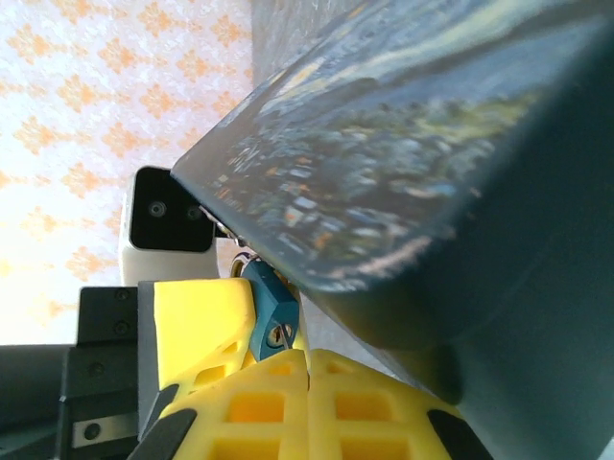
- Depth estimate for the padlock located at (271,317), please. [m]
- 0.108 metres
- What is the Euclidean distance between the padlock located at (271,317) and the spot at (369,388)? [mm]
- 43 millimetres
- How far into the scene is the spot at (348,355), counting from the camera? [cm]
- 34.8 centimetres
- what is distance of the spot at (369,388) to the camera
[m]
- 0.072 metres
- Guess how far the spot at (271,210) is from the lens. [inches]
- 2.9 inches
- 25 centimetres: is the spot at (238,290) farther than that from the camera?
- No
